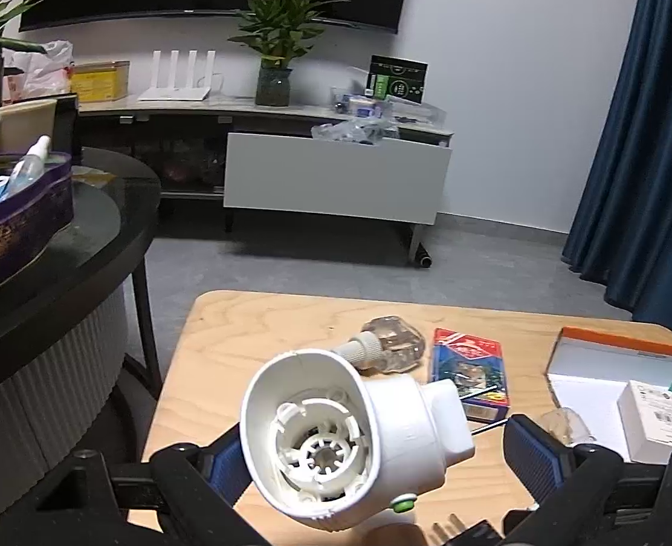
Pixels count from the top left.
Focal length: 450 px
Question: From the camera, how far is pixel (518, 242)?
Answer: 179 cm

Question: Which object, pixel (669, 146) or pixel (619, 191), has more distance to the camera?
Answer: Pixel (619, 191)

Question: How far off is pixel (464, 177) from whoever took this picture?
Answer: 167 cm

Question: At what distance from the camera does pixel (264, 207) appear?
Answer: 121 cm

Question: How far away does pixel (570, 523) sit from the point where this was shot?
Answer: 6 cm

Question: How far is pixel (478, 255) from where the picture was taken?
Answer: 160 cm

Question: Work out how far pixel (464, 177) is from pixel (570, 523).
Answer: 173 cm

